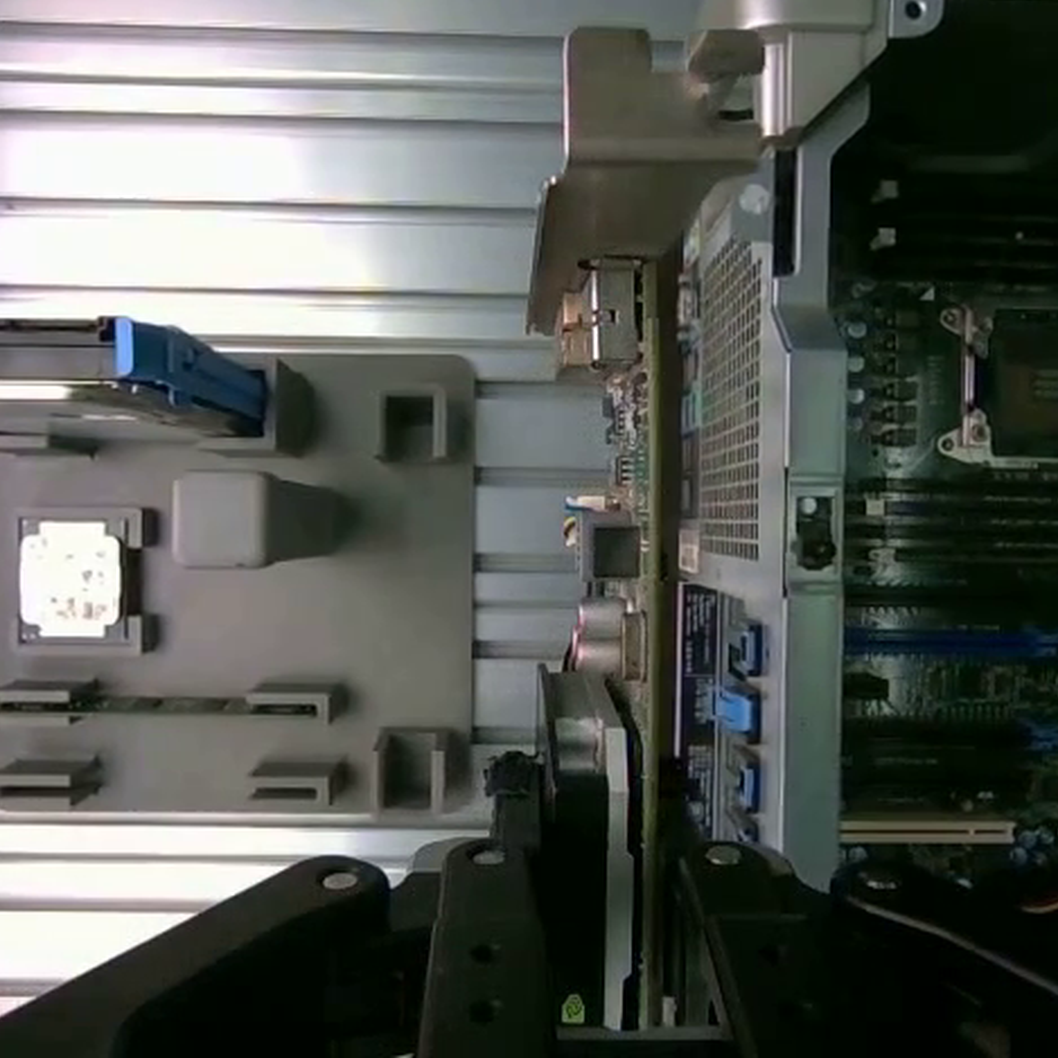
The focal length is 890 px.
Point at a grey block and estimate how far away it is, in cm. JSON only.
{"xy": [233, 517], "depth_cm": 26.1}
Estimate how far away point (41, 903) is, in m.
0.41
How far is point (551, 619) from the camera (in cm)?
41.0
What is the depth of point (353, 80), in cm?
40.5
